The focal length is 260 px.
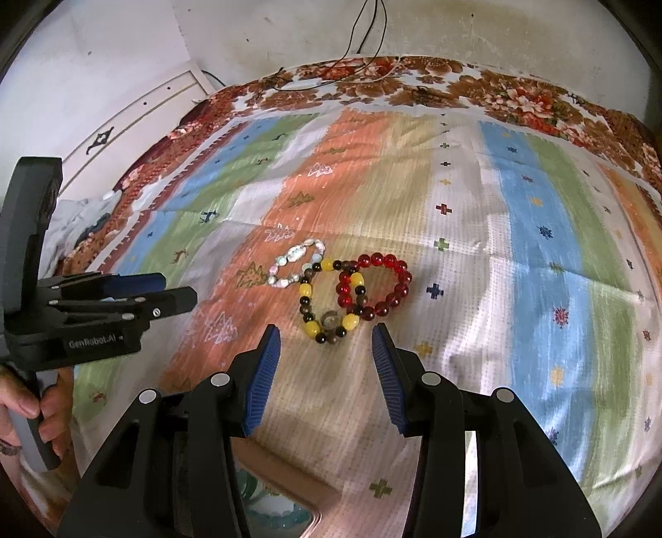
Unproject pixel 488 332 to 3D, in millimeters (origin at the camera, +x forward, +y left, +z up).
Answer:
(188, -139, -53)

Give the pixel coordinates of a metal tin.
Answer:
[285, 493]

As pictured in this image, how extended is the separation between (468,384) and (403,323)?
0.079m

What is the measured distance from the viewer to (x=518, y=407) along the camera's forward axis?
56 millimetres

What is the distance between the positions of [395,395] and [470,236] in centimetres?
22.8

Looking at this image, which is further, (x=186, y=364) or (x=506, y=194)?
(x=506, y=194)

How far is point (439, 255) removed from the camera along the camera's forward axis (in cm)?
24.1

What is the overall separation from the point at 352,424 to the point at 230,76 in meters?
1.342

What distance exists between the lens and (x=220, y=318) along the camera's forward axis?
24.8cm

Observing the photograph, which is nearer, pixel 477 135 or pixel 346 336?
pixel 346 336

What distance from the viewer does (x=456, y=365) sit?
0.584ft

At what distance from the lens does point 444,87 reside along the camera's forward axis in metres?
0.529

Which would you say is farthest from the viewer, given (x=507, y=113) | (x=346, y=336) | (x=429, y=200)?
(x=507, y=113)

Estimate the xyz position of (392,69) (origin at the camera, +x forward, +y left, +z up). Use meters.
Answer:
(0.626, -0.208, 0.667)

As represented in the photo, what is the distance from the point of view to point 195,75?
824mm

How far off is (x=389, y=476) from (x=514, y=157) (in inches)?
19.38

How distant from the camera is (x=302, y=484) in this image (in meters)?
0.139

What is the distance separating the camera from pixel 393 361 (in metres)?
0.088
